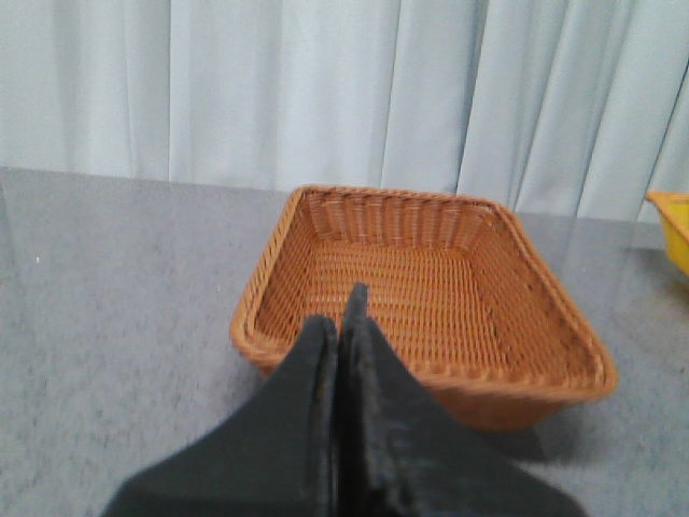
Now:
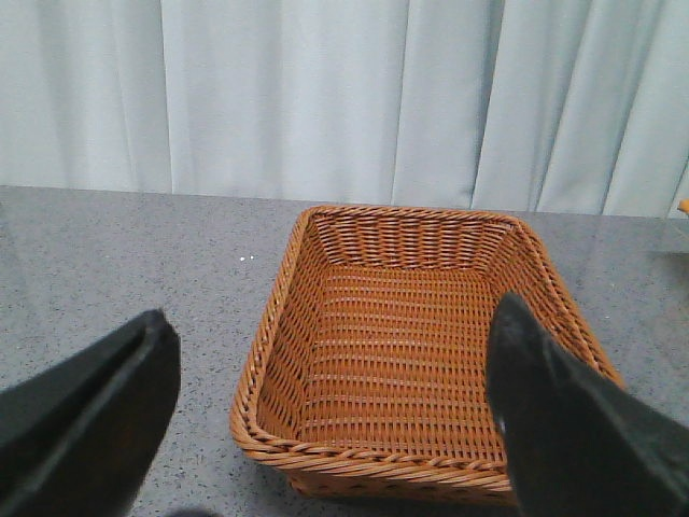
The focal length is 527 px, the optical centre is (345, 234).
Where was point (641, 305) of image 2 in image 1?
[609, 285]
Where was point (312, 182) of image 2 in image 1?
[304, 175]
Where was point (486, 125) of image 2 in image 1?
[469, 125]
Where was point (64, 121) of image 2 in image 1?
[69, 106]
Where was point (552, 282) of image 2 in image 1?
[528, 251]
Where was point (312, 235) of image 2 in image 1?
[304, 208]
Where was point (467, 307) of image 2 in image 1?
[448, 279]
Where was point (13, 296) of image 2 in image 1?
[15, 255]
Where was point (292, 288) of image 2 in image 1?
[286, 244]
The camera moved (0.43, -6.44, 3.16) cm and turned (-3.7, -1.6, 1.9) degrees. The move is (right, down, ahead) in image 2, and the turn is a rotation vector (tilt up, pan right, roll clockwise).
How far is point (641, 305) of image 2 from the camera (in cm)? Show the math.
Match in image 1: (609, 285)
Lens distortion: small
With the camera's turn undone = (609, 285) rotated by (3.7, 1.6, -1.9) degrees = (628, 242)
Parallax in y = 242 - 305 = -63 px
Pixels from centre = 242 - 234 = 8 px
Depth = (focal length * move down - pixels from centre * move ahead) / parallax = (527 * (-6.44) - 8 * 3.16) / (-63) = (-3393.88 - 25.28) / (-63) = -3419.16 / (-63) = 54.3 cm
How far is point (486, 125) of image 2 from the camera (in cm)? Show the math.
Match in image 1: (469, 125)
Lens distortion: small
With the camera's turn undone = (469, 125) rotated by (3.7, 1.6, -1.9) degrees = (482, 84)
Parallax in y = 84 - 125 = -41 px
Pixels from centre = 84 - 234 = -150 px
Depth = (focal length * move down - pixels from centre * move ahead) / parallax = (527 * (-6.44) - (-150) * 3.16) / (-41) = (-3393.88 - (-474)) / (-41) = -2919.88 / (-41) = 71.2 cm
